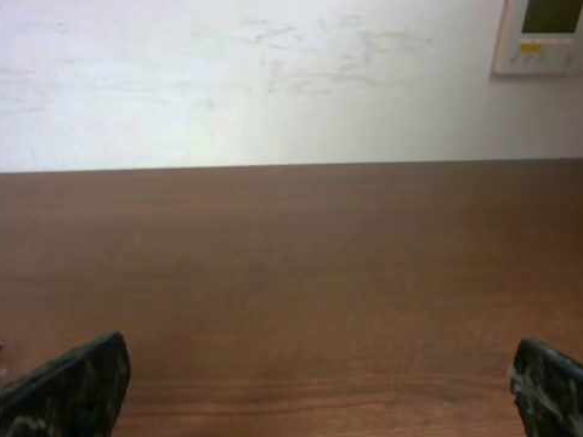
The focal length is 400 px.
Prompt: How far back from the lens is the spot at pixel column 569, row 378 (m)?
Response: 0.07 meters.

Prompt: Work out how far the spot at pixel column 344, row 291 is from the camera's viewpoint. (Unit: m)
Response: 0.37 meters.

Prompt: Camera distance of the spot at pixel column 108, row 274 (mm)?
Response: 404 millimeters.

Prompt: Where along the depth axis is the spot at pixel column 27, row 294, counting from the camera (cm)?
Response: 38 centimeters.

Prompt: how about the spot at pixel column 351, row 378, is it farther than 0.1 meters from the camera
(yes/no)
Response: Yes.

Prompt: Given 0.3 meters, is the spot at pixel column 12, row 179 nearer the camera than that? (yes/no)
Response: No.

